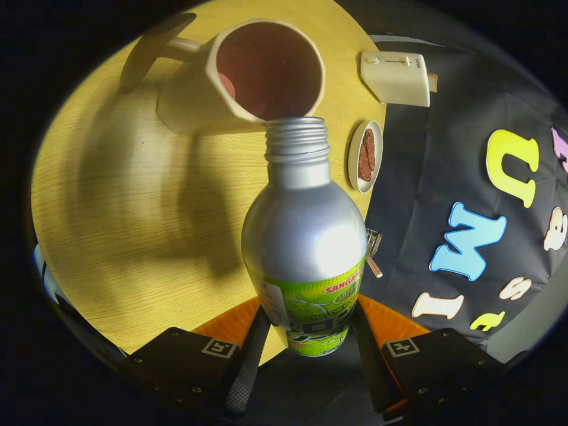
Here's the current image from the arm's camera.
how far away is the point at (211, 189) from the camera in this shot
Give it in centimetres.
about 21.1 cm
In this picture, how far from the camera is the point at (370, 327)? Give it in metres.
about 0.085 m
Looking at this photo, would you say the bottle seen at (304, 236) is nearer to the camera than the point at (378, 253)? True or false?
true
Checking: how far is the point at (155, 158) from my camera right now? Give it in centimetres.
about 15.3 cm
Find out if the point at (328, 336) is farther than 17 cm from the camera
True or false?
false
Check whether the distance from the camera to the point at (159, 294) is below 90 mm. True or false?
false
